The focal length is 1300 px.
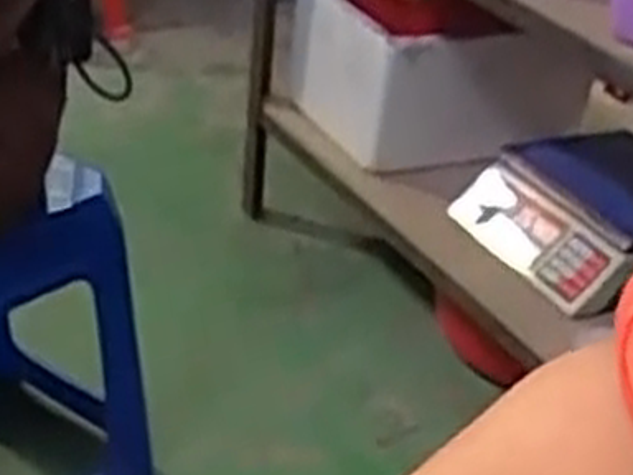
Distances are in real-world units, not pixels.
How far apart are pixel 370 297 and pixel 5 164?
823mm

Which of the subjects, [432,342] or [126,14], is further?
[126,14]

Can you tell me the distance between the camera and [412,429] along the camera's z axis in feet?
5.33

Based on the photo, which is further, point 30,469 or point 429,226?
point 429,226

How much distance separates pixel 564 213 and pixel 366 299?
416 millimetres

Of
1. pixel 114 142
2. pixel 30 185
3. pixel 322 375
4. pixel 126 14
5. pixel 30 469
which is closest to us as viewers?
pixel 30 185

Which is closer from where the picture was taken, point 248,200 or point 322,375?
point 322,375

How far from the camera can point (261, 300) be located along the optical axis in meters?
1.77

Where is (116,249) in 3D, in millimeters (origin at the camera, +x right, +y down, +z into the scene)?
(-199, 12, 1294)

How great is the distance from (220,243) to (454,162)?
0.35m

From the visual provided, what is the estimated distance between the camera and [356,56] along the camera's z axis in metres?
1.63

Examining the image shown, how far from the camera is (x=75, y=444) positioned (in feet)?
5.17

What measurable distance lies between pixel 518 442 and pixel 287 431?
1.27 meters

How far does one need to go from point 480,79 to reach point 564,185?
0.658 ft

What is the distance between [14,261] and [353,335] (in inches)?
26.73

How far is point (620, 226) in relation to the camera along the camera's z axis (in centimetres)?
152.5

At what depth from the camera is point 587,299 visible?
1496 mm

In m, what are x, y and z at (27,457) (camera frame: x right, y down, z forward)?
(-0.340, 0.259, 1.529)

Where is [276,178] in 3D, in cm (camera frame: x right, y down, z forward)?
(-5.8, -8.5, 189.1)

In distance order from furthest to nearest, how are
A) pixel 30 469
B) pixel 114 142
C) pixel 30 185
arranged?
pixel 114 142 → pixel 30 469 → pixel 30 185

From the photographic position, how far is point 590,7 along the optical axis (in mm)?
1245

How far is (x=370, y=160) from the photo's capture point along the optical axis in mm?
1699

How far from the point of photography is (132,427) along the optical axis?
1.42 metres
